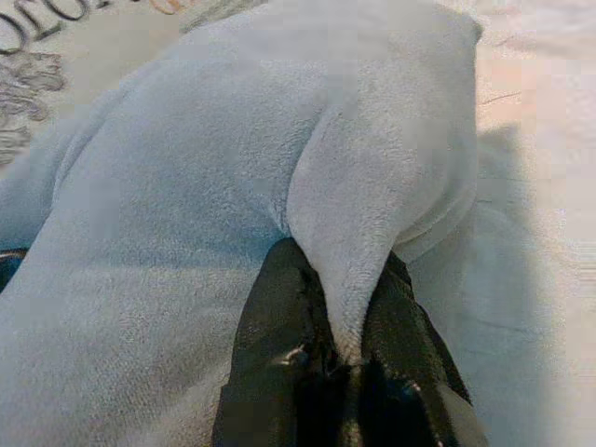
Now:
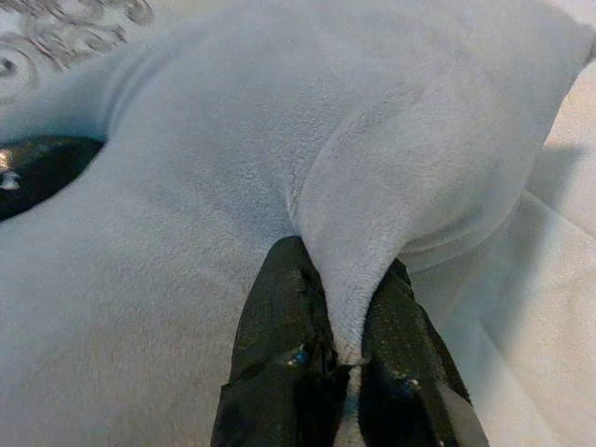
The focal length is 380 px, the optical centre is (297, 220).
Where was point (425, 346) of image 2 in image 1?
on the gripper
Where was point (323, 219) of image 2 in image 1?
moved
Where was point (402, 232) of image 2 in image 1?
moved
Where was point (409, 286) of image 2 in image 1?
on the gripper
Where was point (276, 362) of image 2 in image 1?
on the gripper
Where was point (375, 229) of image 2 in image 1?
moved
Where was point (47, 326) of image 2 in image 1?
out of view
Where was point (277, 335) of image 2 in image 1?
on the gripper
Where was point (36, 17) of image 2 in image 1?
out of view
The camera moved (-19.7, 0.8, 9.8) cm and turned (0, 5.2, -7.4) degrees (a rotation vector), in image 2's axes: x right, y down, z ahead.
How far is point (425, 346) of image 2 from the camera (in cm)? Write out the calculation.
Match in image 1: it moves with the camera, so can't triangulate
Depth ≈ 6.2 cm
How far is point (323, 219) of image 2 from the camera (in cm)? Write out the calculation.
Match in image 1: it moved, so can't triangulate
Depth ≈ 8.1 cm
